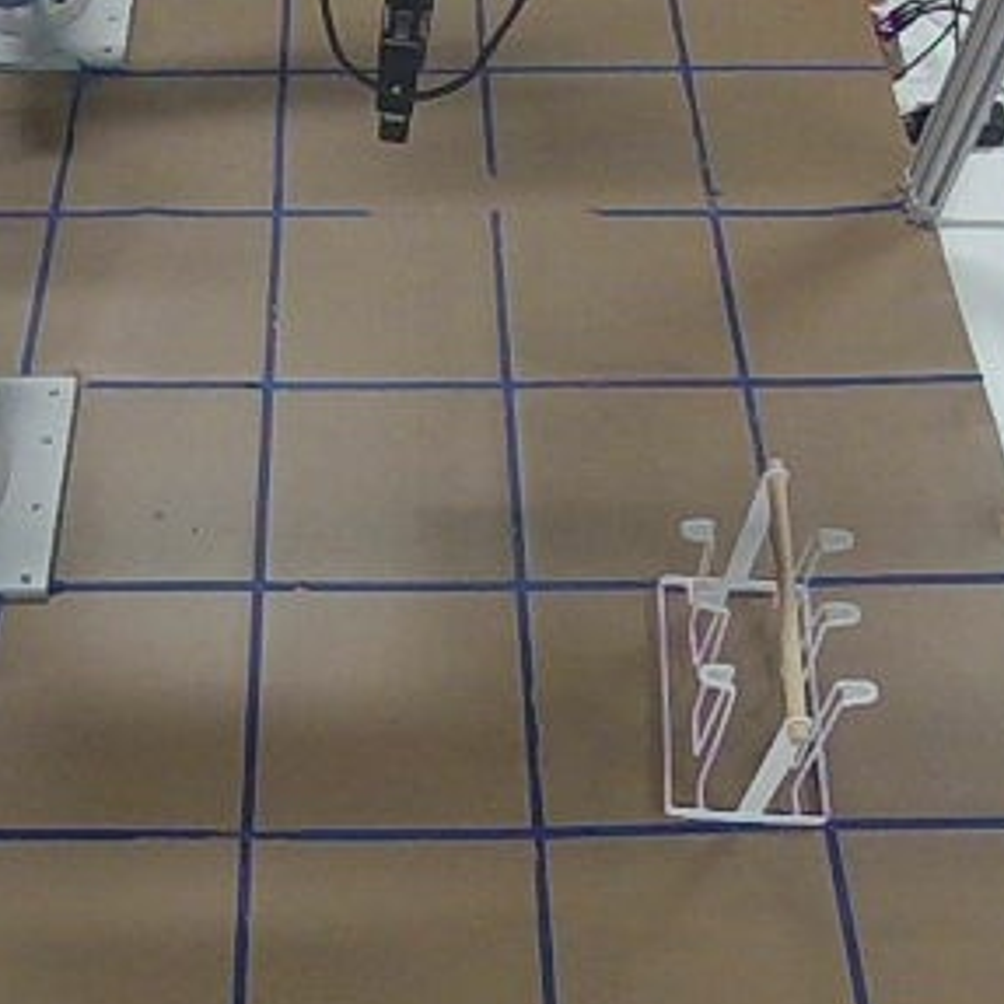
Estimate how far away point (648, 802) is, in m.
1.070
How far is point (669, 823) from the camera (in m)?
1.061
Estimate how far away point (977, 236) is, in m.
1.502
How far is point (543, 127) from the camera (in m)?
1.486
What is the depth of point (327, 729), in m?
1.109
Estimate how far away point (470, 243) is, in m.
1.394
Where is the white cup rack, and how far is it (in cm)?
(750, 711), 110.8 cm
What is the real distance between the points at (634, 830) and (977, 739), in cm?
30.8
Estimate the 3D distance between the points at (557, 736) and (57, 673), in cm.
44.1
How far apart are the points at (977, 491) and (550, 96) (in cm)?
68.1
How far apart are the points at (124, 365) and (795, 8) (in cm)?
96.3
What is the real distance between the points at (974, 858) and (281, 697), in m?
0.586
